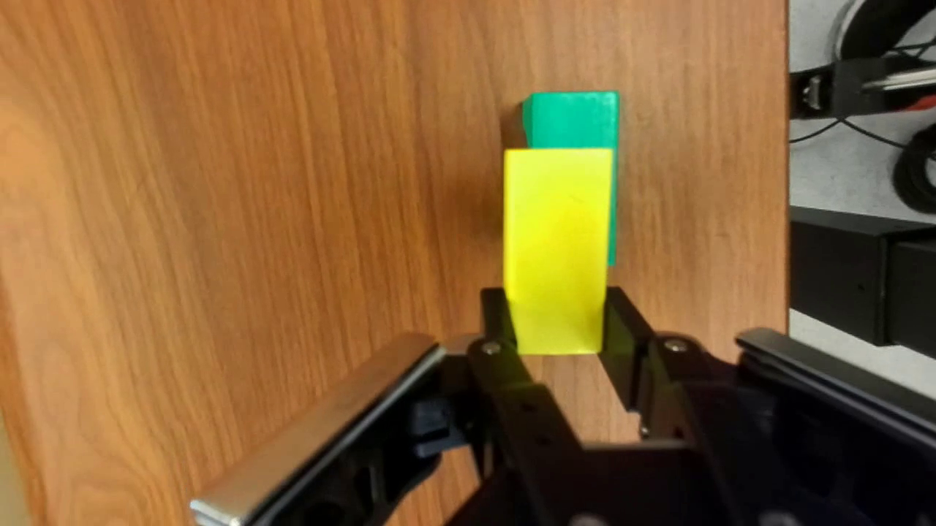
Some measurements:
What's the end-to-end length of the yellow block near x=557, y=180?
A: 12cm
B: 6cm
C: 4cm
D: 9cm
B
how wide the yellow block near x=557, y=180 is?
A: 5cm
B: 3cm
B
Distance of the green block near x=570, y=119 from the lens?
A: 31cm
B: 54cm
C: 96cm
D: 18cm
D
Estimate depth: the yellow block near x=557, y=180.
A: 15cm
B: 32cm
A
